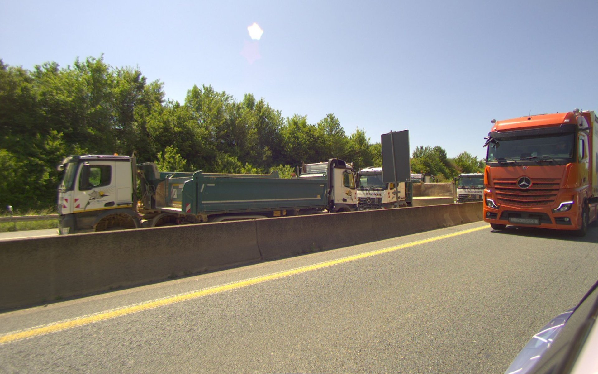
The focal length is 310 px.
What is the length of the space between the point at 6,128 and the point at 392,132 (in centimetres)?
2816

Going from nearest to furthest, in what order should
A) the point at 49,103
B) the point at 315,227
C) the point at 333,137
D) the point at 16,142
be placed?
the point at 315,227 < the point at 16,142 < the point at 49,103 < the point at 333,137

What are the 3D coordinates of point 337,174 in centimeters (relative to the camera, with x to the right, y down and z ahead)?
(194, -38, 1396)

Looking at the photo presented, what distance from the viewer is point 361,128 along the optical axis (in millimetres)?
52037

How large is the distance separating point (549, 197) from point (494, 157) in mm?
1901

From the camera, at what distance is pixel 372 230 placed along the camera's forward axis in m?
8.88

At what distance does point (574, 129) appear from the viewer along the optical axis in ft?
29.5

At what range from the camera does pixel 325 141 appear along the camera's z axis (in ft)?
148

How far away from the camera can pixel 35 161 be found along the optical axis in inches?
853

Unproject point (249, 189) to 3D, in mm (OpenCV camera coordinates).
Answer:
(-1570, 220, 10765)

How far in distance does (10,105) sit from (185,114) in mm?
13414

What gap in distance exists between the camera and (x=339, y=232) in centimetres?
803

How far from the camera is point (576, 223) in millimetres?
8752

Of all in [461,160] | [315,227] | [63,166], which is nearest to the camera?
[315,227]

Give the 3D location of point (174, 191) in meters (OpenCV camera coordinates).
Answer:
(-4.27, 0.27, 10.93)

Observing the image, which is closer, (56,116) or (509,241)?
(509,241)

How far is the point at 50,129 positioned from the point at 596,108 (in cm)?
3130

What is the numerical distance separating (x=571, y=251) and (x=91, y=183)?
1339 cm

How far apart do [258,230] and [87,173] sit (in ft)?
21.8

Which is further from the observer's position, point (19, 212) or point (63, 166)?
point (19, 212)

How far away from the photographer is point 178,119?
31.2 m

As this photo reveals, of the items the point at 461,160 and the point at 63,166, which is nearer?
the point at 63,166

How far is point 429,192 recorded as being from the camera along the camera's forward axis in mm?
23473
